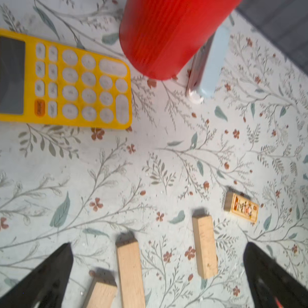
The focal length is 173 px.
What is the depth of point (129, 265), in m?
0.20
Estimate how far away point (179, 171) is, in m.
0.25
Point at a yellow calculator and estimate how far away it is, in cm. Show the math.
Location: (60, 79)
Opposite edges: (56, 124), (64, 45)
Size in pixels = √((64 - 56)² + (124 - 45)²) = 79 px
Real size ≈ 8.6 cm
Distance = focal length · real size / size in pixels = 173 · 8.6 / 79 = 18.8 cm
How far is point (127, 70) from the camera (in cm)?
22.9
